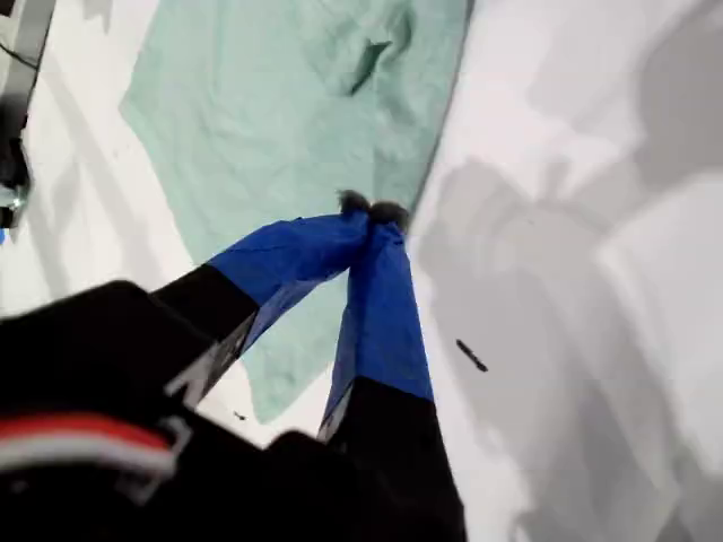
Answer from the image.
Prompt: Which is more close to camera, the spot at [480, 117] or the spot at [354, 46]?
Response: The spot at [480, 117].

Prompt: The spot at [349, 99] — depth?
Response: Approximately 33.2 cm.

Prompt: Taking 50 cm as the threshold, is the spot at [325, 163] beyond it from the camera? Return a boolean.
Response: False

